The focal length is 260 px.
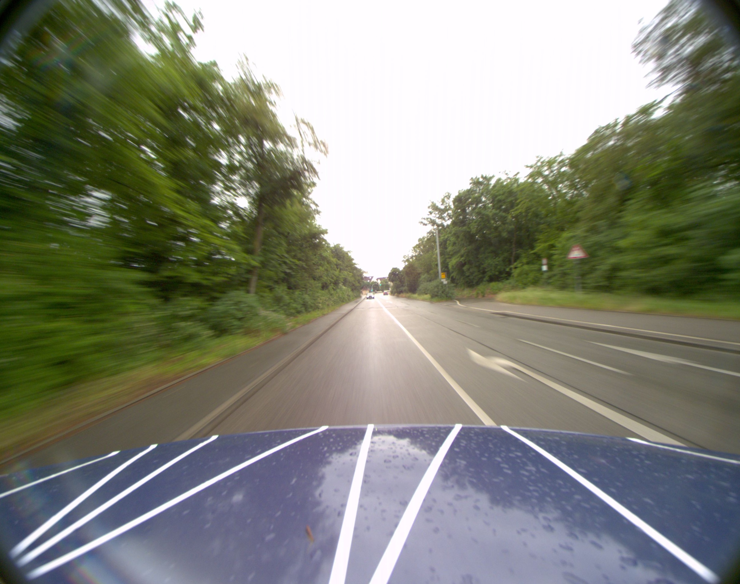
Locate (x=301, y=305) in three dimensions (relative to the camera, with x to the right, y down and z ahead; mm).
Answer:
(-4858, 719, 18086)

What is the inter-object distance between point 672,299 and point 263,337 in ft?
50.9

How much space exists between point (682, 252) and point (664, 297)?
198 cm

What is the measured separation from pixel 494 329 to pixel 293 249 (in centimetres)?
1339

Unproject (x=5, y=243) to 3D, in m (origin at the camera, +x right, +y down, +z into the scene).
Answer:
(-6.75, -0.95, 4.79)

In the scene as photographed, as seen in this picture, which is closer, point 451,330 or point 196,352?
point 196,352

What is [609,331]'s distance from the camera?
809cm

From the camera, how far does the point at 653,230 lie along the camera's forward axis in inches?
430

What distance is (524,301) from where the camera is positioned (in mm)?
17759

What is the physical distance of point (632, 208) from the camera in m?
13.6

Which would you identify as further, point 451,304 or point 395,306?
point 395,306

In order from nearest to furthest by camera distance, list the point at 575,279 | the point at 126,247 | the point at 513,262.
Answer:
the point at 126,247 < the point at 575,279 < the point at 513,262

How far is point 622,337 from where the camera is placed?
24.1 ft

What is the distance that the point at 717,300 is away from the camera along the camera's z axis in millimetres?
8544

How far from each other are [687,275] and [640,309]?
1791mm

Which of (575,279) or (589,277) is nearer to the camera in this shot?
(589,277)

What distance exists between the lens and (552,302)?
15.3 m

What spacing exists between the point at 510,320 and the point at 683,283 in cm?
593

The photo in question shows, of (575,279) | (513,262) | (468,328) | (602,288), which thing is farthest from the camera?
(513,262)

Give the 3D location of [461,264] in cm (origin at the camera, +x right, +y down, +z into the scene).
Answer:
(1397, -471, 4020)

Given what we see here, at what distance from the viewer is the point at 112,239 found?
684cm

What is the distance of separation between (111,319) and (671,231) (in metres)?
18.8

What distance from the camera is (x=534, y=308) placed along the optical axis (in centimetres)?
1526
